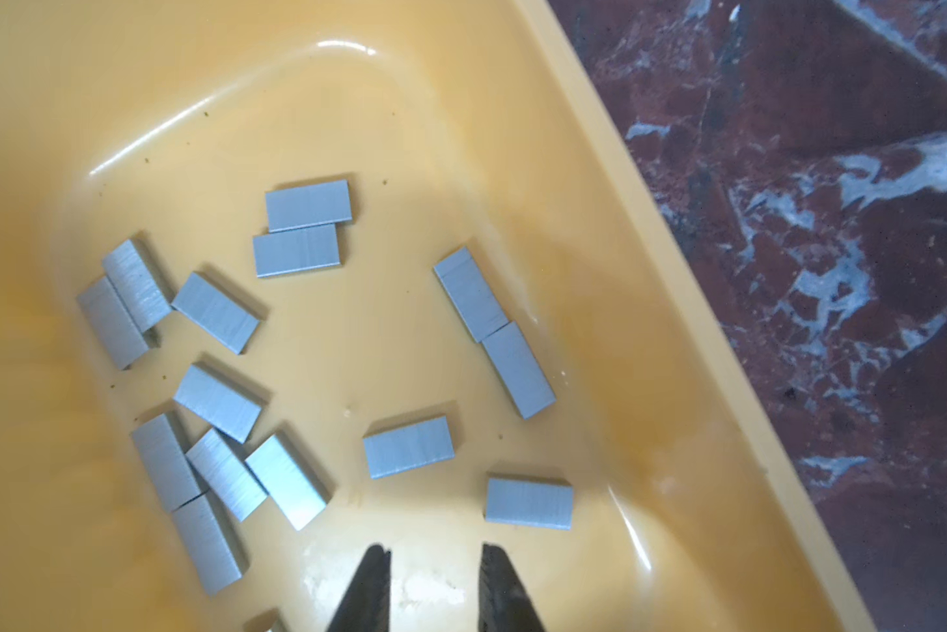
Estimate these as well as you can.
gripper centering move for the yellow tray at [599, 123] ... Right by 1 inch / up by 3 inches
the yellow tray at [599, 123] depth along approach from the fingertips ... 1 inch
